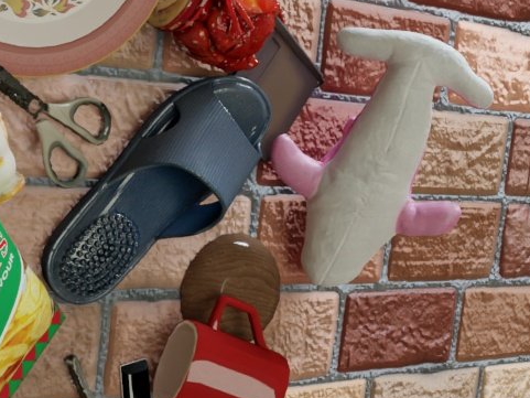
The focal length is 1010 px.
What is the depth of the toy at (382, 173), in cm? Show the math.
Edges: (343, 27), (343, 284)
Actual size ≈ 24.9 cm
Size in the image = 284 - 27 = 257 px
Depth = focal length × actual size / size in the image = 1010 × 24.9 / 257 = 97.9 cm
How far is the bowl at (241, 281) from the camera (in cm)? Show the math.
Edges: (243, 233), (243, 340)
Actual size ≈ 10.2 cm
Size in the image = 340 - 233 = 107 px
Depth = focal length × actual size / size in the image = 1010 × 10.2 / 107 = 96.3 cm
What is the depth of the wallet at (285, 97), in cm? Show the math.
Edges: (278, 17), (265, 160)
Actual size ≈ 13.7 cm
Size in the image = √((278 - 265)² + (160 - 17)²) = 144 px
Depth = focal length × actual size / size in the image = 1010 × 13.7 / 144 = 96.1 cm
